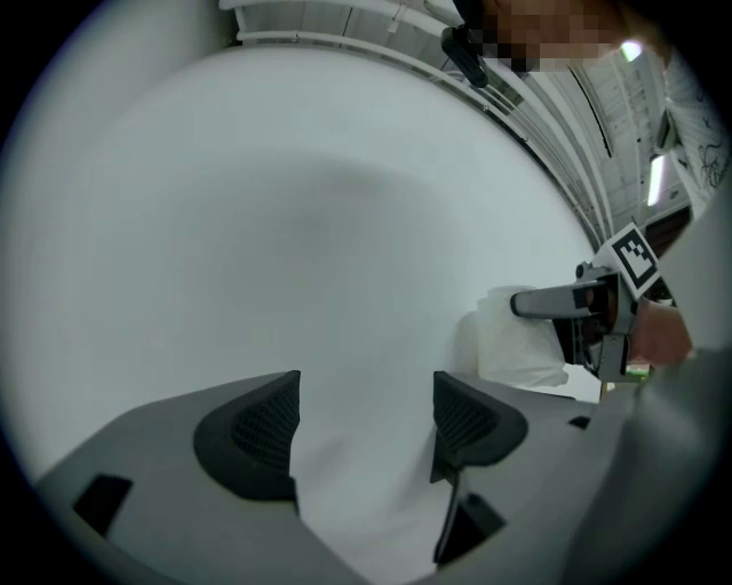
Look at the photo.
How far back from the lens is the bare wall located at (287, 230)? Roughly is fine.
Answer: Roughly 14 centimeters
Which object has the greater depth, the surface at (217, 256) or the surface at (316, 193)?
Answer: The surface at (316, 193)
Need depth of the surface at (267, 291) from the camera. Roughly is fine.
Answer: Roughly 13 centimeters
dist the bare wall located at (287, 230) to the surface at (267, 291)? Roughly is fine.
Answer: Roughly 6 centimeters
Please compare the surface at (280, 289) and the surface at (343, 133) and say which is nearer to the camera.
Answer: The surface at (280, 289)
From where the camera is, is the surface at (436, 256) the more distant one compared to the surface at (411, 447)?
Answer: Yes
